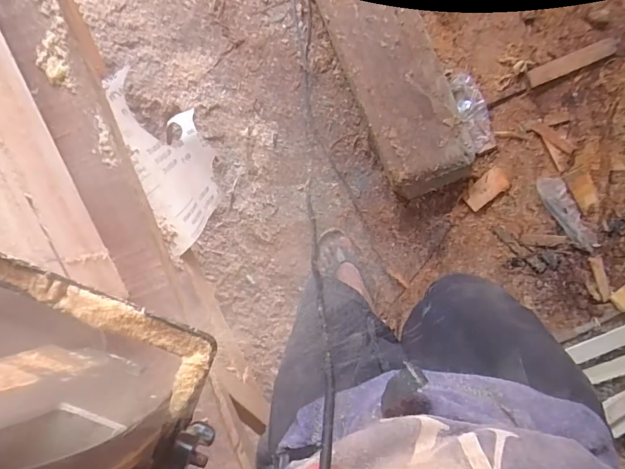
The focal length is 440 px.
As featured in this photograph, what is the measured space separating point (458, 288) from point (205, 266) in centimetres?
75.7

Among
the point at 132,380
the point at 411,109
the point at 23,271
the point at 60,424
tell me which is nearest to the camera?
the point at 60,424

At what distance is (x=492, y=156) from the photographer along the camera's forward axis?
1.202m

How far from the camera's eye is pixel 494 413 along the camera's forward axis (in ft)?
1.237

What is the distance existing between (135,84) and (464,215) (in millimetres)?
953

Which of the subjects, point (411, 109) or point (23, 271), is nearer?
point (23, 271)

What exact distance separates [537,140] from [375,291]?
1.994 ft

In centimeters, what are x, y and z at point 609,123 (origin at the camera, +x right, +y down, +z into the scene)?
(81.7, -30.5, 117.3)

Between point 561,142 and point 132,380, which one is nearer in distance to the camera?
point 132,380

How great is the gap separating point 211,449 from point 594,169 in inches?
47.61

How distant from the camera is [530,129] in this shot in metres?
1.182

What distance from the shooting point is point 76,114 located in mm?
404

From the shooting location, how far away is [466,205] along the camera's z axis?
1190 millimetres

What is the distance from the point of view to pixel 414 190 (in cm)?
113.0

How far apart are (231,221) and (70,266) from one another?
873mm

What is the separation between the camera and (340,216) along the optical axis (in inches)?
48.06

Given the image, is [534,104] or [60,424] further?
[534,104]

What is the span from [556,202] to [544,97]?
0.960ft

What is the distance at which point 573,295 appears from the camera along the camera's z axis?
118.2 centimetres

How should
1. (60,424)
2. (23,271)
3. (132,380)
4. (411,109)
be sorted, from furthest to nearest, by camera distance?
(411,109)
(23,271)
(132,380)
(60,424)

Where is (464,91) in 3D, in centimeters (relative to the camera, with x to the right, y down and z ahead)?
(41.6, -39.1, 118.6)

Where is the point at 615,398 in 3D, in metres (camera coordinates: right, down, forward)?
(0.833, 0.452, 1.171)

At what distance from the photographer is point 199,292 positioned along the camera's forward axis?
0.817 m
